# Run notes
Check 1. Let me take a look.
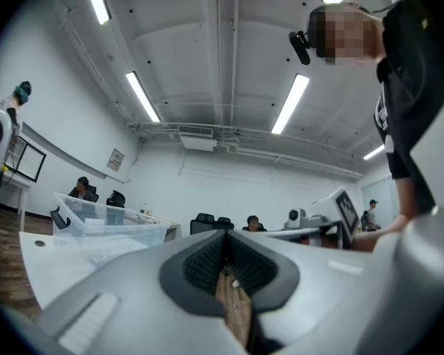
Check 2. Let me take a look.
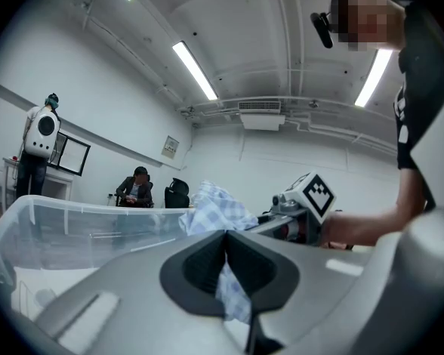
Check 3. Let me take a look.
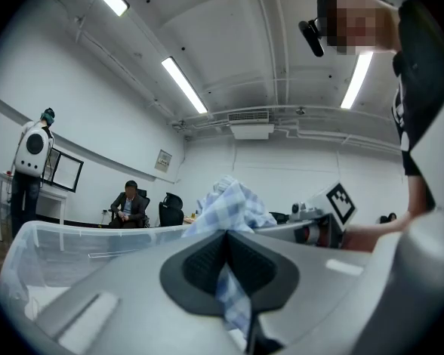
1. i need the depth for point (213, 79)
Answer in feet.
Approximately 6.1 feet.
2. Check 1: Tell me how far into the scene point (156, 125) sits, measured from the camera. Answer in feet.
I'd estimate 9.6 feet.
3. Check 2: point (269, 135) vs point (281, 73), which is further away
Point (269, 135) is more distant.
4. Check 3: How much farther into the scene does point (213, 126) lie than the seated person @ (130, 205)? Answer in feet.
My estimate is 4.8 feet.
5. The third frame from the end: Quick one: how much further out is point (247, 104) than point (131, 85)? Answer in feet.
It's 3.3 feet farther away.
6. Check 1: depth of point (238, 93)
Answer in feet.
6.8 feet, roughly.
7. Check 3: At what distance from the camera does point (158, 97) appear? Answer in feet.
Its depth is about 6.7 feet.
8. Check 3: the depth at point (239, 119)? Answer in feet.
It's 7.3 feet away.
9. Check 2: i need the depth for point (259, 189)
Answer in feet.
I'd estimate 8.3 feet.
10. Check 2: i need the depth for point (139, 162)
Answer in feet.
It's 7.8 feet away.
